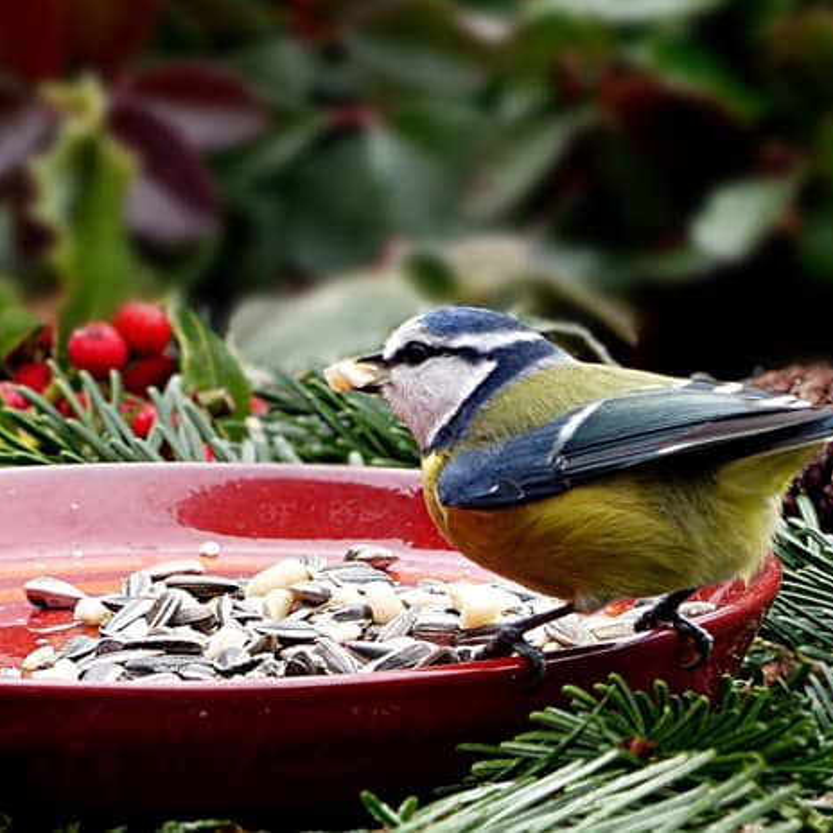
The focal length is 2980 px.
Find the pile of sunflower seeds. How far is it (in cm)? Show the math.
Position in the image: (286, 622)
Opposite edges: (0, 675), (706, 605)
Size in the image = √((706 − 0)² + (675 − 605)²) = 709 px
Physical size ≈ 12.2 cm
Depth = focal length × physical size / size in the image = 2980 × 12.2 / 709 = 51.3 cm
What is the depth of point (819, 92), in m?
0.817
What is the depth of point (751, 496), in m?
0.506
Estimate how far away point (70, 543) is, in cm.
56.6
